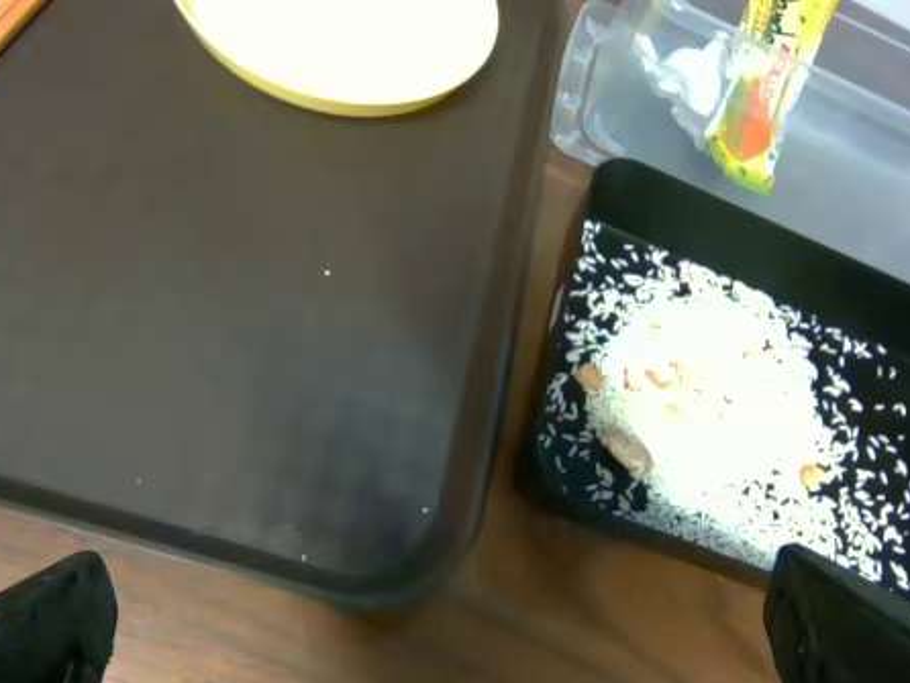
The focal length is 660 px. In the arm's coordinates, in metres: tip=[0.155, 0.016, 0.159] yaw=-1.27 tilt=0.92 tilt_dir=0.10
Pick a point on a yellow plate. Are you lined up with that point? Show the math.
Yellow plate: at (354, 58)
Spot straight below the gripper: (306, 657)
Error right in the picture ≈ -0.003 m
Error up in the picture ≈ 0.300 m
Picture right, in the arm's axes = (cos(yaw), sin(yaw)) = (cos(-1.27), sin(-1.27)) = (0.296, -0.955)
Picture up, in the arm's axes = (-sin(yaw), cos(yaw)) = (0.955, 0.296)
Move = error right * picture right + error up * picture up = -0.003 * (0.296, -0.955) + 0.300 * (0.955, 0.296) = (0.286, 0.092) m
Goal = tip + move = (0.155, 0.016) + (0.286, 0.092) = (0.441, 0.108) m
Length of the move = sqrt(0.286^2 + 0.092^2) = 0.300 m
Lined up (within 0.02 m)? 0.300 >= 0.02, so no
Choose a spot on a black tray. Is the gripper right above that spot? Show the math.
Black tray: at (149, 317)
Spot straight below the gripper: (306, 657)
Error right in the picture ≈ -0.078 m
Error up in the picture ≈ 0.130 m
Picture right, in the arm's axes = (cos(yaw), sin(yaw)) = (cos(-1.27), sin(-1.27)) = (0.296, -0.955)
Picture up, in the arm's axes = (-sin(yaw), cos(yaw)) = (0.955, 0.296)
Move = error right * picture right + error up * picture up = -0.078 * (0.296, -0.955) + 0.130 * (0.955, 0.296) = (0.101, 0.113) m
Goal = tip + move = (0.155, 0.016) + (0.101, 0.113) = (0.256, 0.129) m
Length of the move = sqrt(0.101^2 + 0.113^2) = 0.152 m
Lined up (within 0.02 m)? 0.152 >= 0.02, so no
